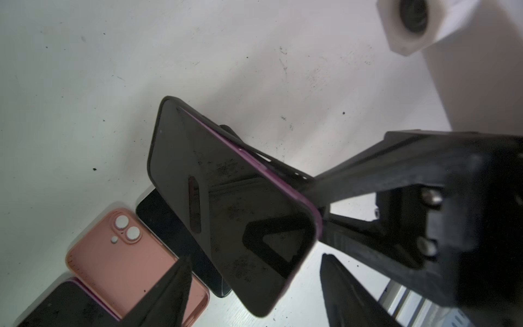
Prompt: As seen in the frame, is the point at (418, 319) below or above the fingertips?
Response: below

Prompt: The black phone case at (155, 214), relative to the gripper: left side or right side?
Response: left

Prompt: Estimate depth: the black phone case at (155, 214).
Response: 21.3cm

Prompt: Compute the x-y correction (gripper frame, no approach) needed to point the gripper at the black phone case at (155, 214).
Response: 11.7cm to the left, 5.9cm down

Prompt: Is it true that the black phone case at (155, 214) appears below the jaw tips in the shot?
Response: no

